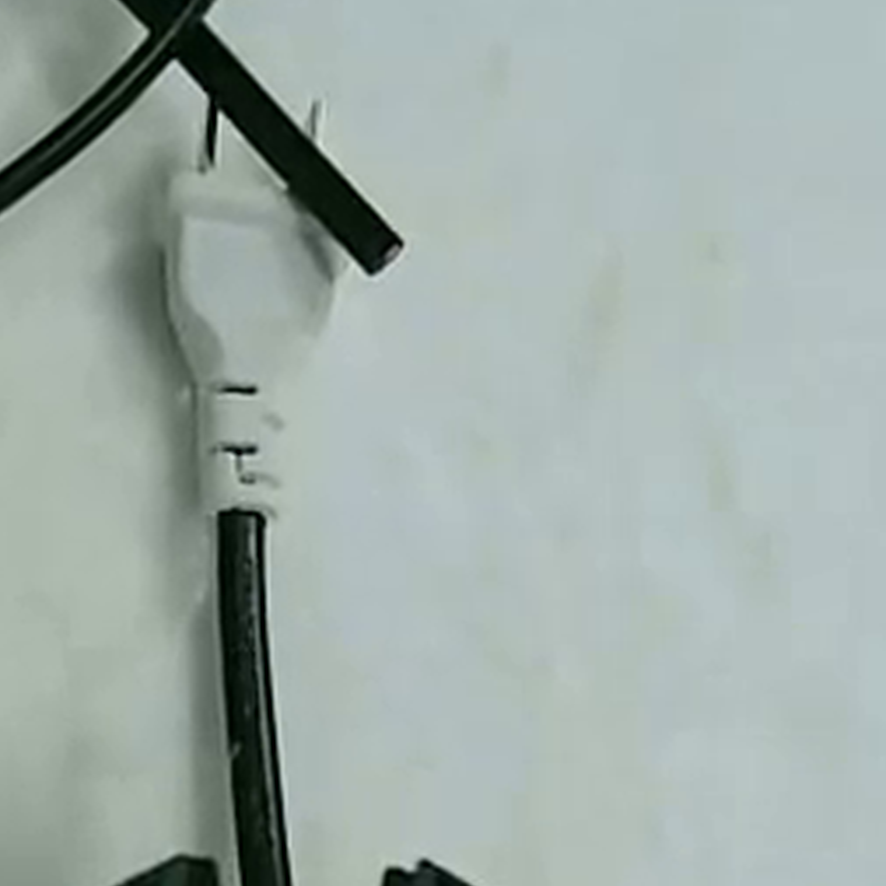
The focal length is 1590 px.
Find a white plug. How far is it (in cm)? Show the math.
Position in the image: (253, 267)
Endpoints: (252, 176), (252, 509)
Apparent size = 509 − 176 = 333 px
Physical size ≈ 3.9 cm
Depth = focal length × physical size ÷ apparent size = 1590 × 3.9 ÷ 333 = 18.6 cm
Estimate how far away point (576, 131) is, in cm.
20.9
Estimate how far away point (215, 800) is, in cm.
17.0
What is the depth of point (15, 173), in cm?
17.8
